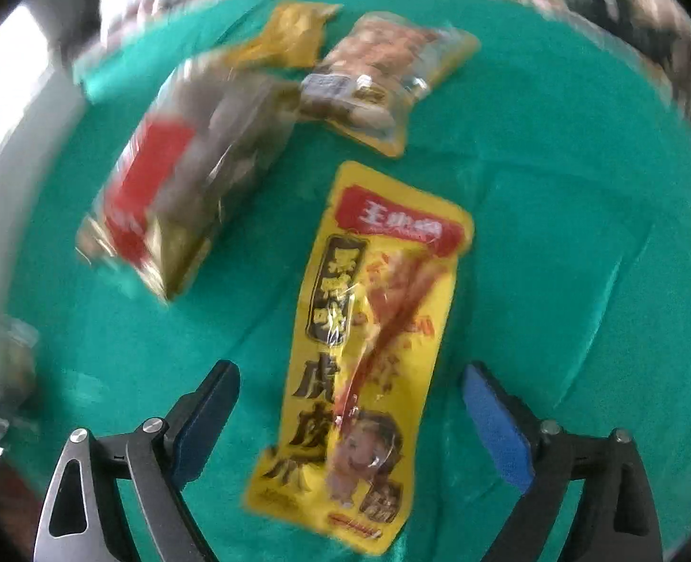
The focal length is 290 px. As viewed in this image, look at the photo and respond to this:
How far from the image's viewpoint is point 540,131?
136mm

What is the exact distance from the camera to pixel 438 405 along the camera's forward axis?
9.9 centimetres

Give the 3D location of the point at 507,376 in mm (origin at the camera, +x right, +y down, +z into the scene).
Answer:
(64, 38, 100)

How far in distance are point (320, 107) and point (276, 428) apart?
0.148 meters

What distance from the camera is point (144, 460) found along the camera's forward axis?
49mm

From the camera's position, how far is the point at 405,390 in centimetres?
9.8

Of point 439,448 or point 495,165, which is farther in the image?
point 495,165

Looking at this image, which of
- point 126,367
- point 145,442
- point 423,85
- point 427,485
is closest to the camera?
point 145,442

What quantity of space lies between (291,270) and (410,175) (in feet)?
0.227

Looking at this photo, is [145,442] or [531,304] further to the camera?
[531,304]

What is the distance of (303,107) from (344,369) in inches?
5.06

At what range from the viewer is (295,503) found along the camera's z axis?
0.288 feet

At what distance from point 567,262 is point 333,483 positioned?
141mm

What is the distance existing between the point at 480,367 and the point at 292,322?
0.073 m

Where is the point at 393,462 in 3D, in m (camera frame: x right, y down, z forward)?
(0.018, 0.066, 0.092)

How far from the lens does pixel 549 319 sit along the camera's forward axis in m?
0.105

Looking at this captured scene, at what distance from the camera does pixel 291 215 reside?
0.126 metres

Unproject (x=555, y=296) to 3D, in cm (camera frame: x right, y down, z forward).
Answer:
(9.5, 0.7, 10.7)

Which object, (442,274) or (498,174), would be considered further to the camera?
(498,174)

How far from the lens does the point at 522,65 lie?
16.0 cm

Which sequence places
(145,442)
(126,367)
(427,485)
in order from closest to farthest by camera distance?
(145,442) < (427,485) < (126,367)

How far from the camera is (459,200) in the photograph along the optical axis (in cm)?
12.3

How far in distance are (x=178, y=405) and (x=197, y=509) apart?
67mm
